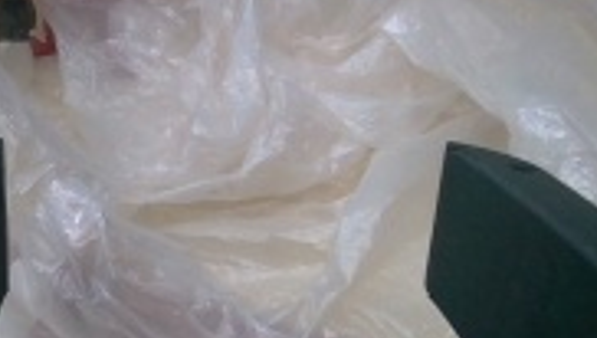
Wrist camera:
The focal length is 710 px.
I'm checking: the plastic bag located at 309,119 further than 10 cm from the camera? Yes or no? Yes.
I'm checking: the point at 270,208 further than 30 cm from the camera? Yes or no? No.
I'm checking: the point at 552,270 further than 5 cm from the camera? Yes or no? Yes.
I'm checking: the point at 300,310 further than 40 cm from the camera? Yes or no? No.
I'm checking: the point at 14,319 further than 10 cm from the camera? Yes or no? Yes.
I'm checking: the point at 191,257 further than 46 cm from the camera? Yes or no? No.
